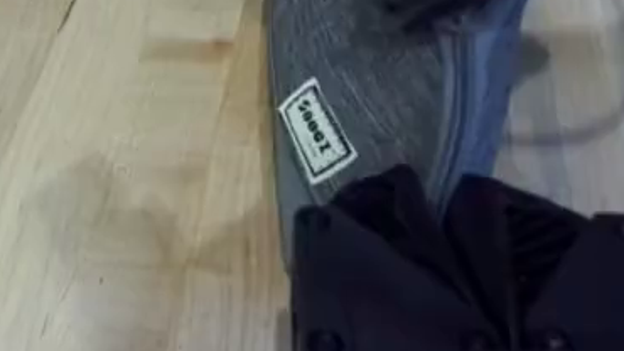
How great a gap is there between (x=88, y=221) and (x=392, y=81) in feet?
0.454

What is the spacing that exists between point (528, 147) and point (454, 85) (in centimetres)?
9.6

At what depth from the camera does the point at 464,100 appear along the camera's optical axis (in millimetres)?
208

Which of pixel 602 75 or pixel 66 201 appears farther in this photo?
pixel 602 75

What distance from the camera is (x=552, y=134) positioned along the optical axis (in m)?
0.291

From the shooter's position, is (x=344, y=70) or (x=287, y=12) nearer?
(x=344, y=70)

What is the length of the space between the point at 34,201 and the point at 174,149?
0.063 m

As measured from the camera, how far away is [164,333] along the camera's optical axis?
0.235 m

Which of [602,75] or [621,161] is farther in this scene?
[602,75]

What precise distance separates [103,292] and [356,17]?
144 mm

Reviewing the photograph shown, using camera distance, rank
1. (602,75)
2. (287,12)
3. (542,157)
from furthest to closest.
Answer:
(602,75) → (542,157) → (287,12)

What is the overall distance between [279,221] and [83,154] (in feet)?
0.308

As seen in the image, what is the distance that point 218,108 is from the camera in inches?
11.33

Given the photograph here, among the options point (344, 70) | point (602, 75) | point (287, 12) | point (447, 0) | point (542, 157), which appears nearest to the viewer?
point (447, 0)

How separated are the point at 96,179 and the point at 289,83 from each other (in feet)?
0.317

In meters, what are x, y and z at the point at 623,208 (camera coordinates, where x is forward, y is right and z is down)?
(0.274, 0.134, 0.014)

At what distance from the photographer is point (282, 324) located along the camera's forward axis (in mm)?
239

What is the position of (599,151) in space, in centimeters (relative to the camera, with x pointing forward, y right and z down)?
(28.8, 13.1, -1.2)

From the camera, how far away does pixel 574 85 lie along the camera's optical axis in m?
0.307

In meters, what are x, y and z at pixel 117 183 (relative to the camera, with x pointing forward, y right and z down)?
(0.265, -0.085, 0.003)

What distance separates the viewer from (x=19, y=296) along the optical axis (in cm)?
23.8

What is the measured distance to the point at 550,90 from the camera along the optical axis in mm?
304

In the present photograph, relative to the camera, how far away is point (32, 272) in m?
0.243
